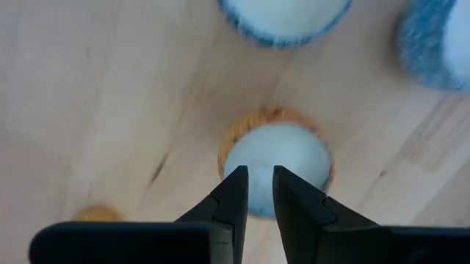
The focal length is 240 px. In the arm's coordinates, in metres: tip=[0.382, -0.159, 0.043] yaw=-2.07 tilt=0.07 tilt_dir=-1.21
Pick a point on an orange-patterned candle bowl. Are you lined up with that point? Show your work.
Orange-patterned candle bowl: at (275, 161)
Where the gripper would land: (256, 167)
Offset right in the image ~ 0.009 m
Offset up in the image ~ 0.005 m
Image right, in the arm's axes = (cos(yaw), sin(yaw)) = (cos(-2.07), sin(-2.07)) = (-0.479, -0.878)
Image up, in the arm's axes = (-sin(yaw), cos(yaw)) = (0.878, -0.479)
Move = offset right * image right + offset up * image up = 0.009 * (-0.479, -0.878) + 0.005 * (0.878, -0.479) = (0.000, -0.010) m
Target = tip + move = (0.382, -0.159) + (0.000, -0.010) = (0.382, -0.169) m
Distance to move = sqrt(0.000**2 + (-0.010)**2) = 0.010 m
Lined up (within 0.02 m)? 0.010 < 0.02, so yes
